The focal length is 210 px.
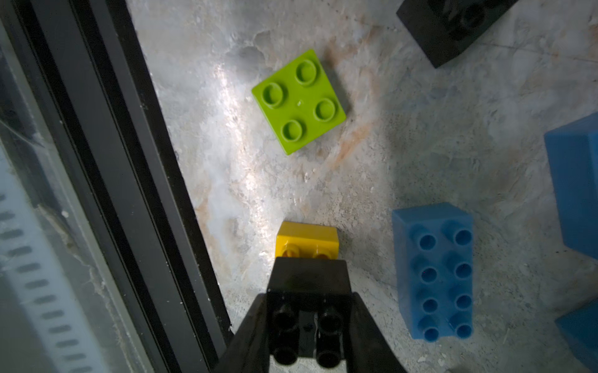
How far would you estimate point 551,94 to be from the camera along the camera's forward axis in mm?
102

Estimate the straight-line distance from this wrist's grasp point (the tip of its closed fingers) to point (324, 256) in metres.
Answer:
0.022

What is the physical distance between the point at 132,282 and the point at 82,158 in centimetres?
7.6

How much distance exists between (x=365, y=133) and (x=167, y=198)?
11.6 cm

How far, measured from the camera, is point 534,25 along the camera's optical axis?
0.095m

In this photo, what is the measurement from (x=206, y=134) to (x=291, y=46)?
0.198 feet

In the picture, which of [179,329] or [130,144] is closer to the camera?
[130,144]

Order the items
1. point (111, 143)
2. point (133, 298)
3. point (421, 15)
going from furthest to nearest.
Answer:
point (133, 298) > point (111, 143) > point (421, 15)

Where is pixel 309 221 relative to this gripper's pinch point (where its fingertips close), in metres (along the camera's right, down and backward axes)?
(0.002, -0.031, -0.026)

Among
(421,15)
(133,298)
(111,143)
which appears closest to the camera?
(421,15)

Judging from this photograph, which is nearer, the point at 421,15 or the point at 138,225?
the point at 421,15

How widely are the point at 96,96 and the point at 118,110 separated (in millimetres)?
12

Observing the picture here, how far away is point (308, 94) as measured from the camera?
0.089 m

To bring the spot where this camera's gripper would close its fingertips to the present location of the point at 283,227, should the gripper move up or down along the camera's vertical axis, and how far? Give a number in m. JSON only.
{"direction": "up", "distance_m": 0.028}

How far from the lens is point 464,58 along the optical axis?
0.100 m

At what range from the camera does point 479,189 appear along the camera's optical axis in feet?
0.373

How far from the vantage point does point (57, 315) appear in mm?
140

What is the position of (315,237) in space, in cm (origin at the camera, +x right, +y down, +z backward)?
(0.6, 2.5, -10.6)

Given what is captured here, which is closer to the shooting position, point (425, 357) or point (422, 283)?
point (422, 283)

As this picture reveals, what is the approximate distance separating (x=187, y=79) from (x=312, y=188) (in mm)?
83

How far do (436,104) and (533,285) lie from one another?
12.0cm

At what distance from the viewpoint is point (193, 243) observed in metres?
0.128

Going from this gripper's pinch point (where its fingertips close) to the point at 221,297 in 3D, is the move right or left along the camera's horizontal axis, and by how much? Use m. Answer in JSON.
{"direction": "left", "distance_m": 0.055}

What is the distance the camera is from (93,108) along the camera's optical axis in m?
0.112

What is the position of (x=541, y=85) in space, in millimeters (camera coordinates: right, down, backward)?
(115, -45, -101)

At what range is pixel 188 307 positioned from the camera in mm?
138

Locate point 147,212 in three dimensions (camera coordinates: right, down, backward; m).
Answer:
(-0.092, 0.016, -0.123)
